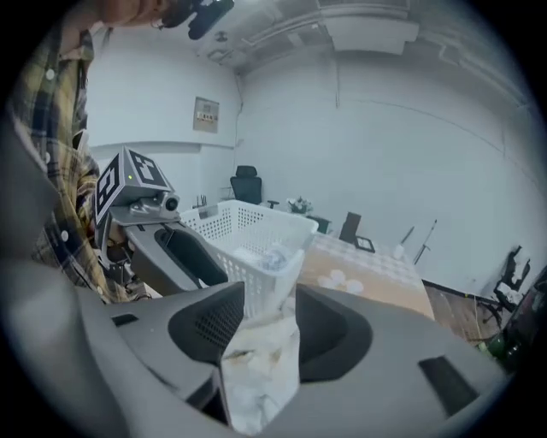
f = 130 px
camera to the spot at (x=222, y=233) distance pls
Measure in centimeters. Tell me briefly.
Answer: 48.4cm or so.
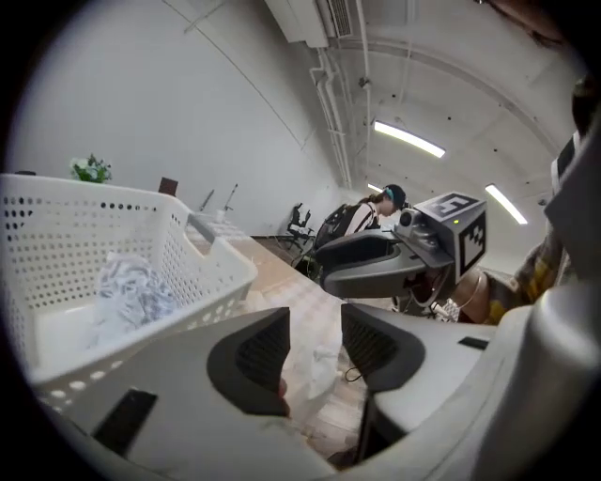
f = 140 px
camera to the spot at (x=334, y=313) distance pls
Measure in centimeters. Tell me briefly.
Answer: 50.9cm or so.
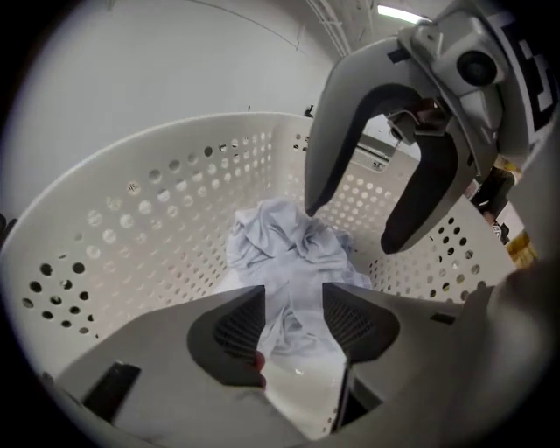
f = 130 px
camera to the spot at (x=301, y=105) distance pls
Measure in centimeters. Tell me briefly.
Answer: 231.3cm or so.
